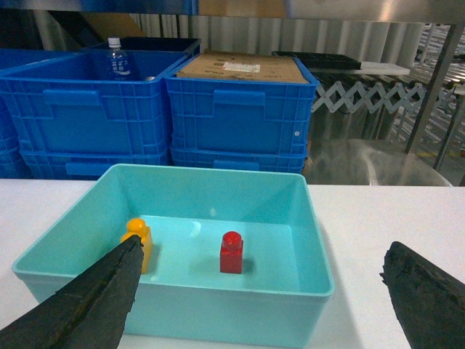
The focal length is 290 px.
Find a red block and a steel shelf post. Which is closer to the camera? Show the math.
Red block: pixel (232, 252), depth ≈ 38.9 cm
Steel shelf post: pixel (430, 94), depth ≈ 100.7 cm
Compare the depths: 38.9 < 100.7
Closer to the camera: red block
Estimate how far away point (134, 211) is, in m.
0.514
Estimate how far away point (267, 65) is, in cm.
77.7
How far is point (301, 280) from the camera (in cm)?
38.6
